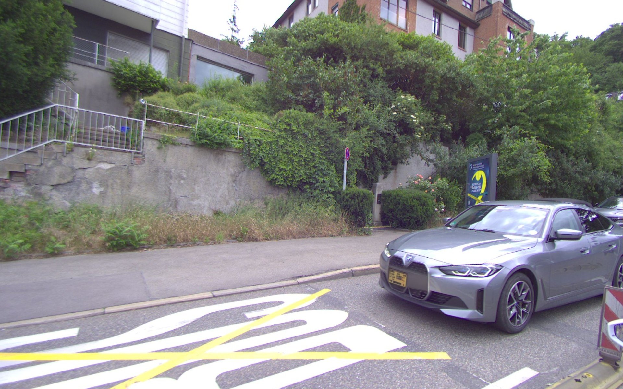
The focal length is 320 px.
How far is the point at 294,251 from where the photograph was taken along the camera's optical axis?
704 centimetres

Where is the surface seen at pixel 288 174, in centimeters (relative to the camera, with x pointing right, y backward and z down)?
(-84, -1082, -72)

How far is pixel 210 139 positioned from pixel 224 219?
8.36 ft

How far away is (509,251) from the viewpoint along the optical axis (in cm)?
384

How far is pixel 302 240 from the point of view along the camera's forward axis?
8.42 metres

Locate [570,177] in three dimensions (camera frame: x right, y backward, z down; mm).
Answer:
(12268, -15248, -871)

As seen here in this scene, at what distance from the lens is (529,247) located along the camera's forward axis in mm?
3885

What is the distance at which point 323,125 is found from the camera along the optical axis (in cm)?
1164

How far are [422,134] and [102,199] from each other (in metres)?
12.1

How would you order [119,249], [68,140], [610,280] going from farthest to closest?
[68,140] > [119,249] > [610,280]

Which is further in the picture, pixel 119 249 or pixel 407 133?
pixel 407 133

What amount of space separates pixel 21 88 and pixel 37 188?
272 centimetres

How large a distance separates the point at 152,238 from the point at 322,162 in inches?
238

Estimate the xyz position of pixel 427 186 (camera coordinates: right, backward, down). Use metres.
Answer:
(4.49, -12.64, -0.39)

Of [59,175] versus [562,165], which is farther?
[562,165]

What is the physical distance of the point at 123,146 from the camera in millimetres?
10116

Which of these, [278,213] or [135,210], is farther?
[278,213]

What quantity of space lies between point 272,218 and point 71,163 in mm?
5195

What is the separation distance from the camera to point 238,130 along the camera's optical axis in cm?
1039

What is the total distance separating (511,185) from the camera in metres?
13.3

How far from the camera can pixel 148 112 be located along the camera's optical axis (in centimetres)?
1081

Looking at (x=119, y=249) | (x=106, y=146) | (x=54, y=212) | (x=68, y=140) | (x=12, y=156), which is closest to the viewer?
(x=119, y=249)

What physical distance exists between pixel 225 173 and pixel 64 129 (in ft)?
16.1
